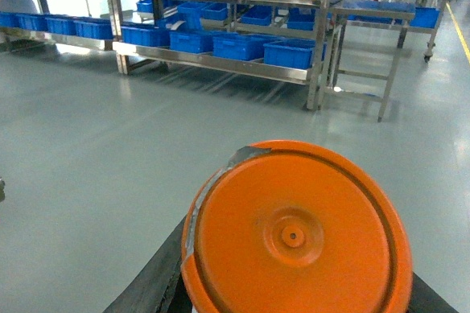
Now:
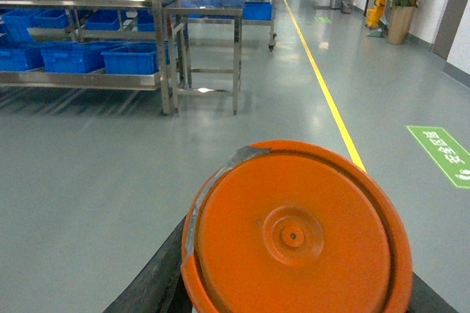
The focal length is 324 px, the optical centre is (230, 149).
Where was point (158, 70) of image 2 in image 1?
[311, 66]
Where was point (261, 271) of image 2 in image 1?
moved
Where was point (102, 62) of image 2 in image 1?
[262, 52]
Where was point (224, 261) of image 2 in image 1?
moved
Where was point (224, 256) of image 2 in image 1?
moved
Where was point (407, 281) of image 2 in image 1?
on the gripper
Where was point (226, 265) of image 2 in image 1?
moved
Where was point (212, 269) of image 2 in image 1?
moved
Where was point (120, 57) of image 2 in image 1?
[279, 50]
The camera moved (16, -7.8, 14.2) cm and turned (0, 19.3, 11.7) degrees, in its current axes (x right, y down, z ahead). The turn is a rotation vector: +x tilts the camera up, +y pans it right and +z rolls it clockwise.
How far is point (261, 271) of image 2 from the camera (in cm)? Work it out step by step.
In image 1: it moved, so can't triangulate
Depth: about 6.6 cm
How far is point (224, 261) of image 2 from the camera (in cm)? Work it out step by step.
In image 1: it moved, so can't triangulate
Depth: about 6.6 cm
